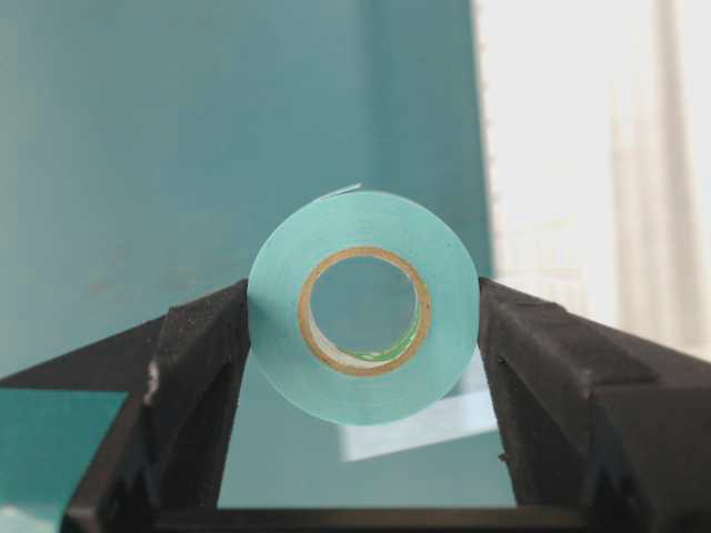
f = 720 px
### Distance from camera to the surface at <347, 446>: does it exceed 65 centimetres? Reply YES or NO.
NO

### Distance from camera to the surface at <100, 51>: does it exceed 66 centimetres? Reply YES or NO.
NO

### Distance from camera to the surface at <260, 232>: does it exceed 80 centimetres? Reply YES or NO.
NO

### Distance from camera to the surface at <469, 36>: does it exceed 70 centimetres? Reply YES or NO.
NO

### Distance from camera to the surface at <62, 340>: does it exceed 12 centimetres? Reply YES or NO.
YES

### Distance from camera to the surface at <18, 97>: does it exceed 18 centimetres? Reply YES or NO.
YES

